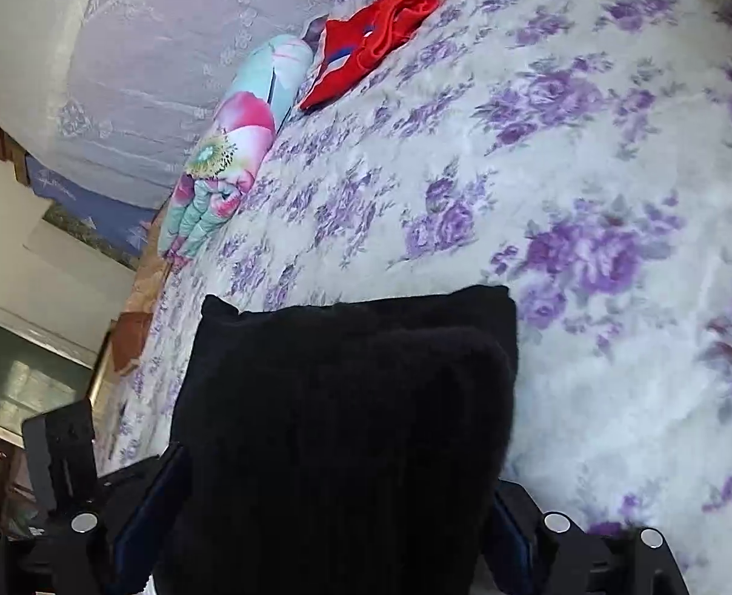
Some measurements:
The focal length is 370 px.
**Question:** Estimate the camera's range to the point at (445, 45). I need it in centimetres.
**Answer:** Maybe 29.2 cm.

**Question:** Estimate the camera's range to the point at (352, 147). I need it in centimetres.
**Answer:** Maybe 34.0 cm.

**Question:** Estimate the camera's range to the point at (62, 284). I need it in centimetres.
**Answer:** Maybe 132.7 cm.

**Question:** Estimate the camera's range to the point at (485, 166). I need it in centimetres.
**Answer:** Maybe 18.1 cm.

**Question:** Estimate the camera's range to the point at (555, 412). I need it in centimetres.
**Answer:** Maybe 10.1 cm.

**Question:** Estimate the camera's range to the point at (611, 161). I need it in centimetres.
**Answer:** Maybe 12.3 cm.

